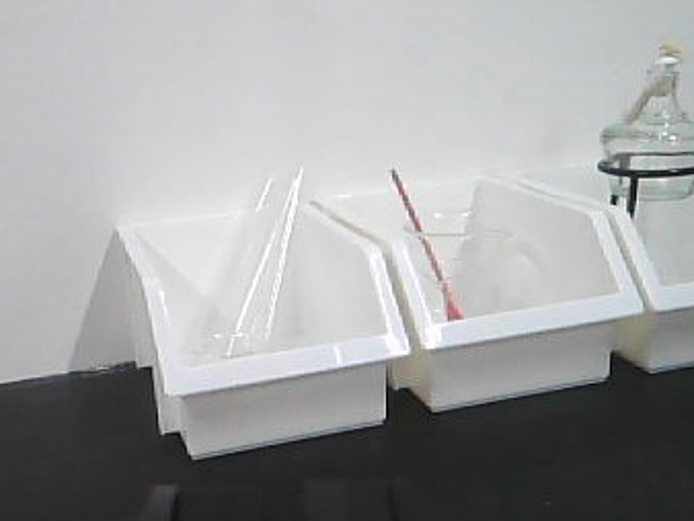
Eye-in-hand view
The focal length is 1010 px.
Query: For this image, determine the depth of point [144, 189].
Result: Estimated at 778 millimetres.
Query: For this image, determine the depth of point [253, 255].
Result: Estimated at 795 millimetres.
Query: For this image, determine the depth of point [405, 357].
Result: Estimated at 681 millimetres.
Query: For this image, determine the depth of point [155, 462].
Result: Estimated at 618 millimetres.
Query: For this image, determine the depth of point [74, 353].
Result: Estimated at 786 millimetres.
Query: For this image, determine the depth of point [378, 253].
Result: Estimated at 651 millimetres.
